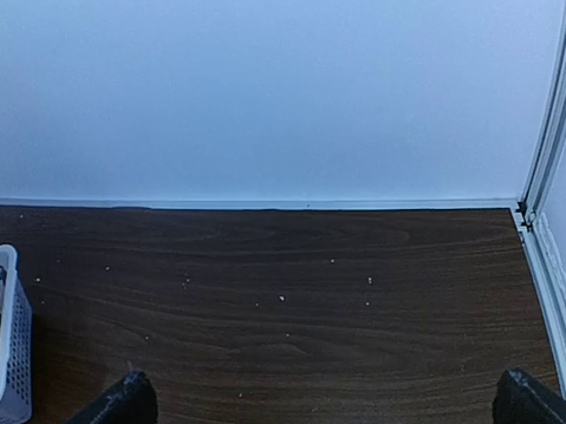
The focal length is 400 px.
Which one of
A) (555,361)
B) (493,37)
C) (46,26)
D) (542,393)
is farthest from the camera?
(46,26)

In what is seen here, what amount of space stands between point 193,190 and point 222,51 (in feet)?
0.835

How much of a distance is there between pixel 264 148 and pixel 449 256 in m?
0.304

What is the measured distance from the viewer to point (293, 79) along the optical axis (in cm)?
50.2

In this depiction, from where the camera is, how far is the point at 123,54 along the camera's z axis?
510mm

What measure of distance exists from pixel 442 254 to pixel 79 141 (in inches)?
23.89

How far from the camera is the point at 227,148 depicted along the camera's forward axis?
59.3cm

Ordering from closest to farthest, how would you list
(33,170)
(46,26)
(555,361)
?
1. (555,361)
2. (46,26)
3. (33,170)

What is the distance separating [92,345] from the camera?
0.476m

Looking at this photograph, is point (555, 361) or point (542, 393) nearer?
point (542, 393)

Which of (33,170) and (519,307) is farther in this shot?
(33,170)

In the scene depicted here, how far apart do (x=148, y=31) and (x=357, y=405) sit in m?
0.521

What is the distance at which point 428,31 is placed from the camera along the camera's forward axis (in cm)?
42.4

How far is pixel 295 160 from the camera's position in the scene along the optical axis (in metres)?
0.588

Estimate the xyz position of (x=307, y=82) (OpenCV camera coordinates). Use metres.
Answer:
(0.031, -0.168, 0.500)

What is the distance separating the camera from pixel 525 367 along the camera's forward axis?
366mm

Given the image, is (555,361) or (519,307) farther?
(519,307)

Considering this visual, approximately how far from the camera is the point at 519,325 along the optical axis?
40.4cm

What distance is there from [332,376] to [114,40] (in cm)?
51.6

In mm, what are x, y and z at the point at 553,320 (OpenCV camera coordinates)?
(324, 138, 397)

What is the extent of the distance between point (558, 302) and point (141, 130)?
0.659m

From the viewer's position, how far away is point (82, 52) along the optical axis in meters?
0.514

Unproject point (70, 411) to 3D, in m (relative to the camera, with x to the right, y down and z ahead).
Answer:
(-0.265, 0.246, 0.407)
